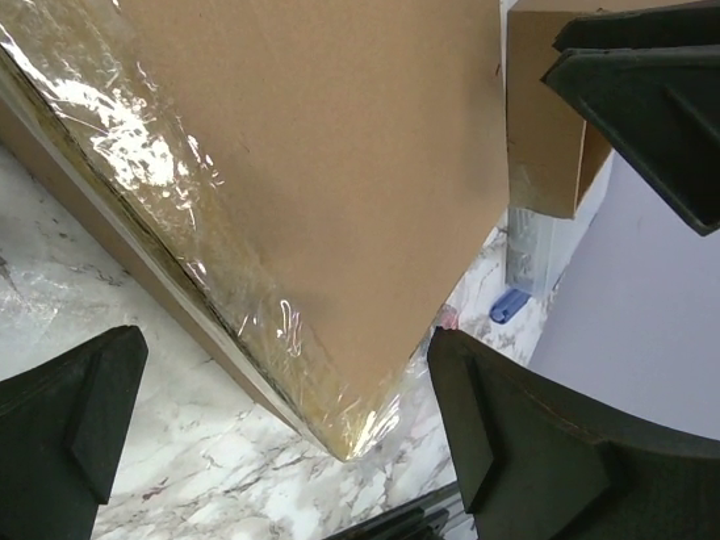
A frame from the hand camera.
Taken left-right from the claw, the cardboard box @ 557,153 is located 21.0 cm right.
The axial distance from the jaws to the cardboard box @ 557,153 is 26.3 cm.
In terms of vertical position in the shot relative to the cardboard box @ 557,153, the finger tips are further down.
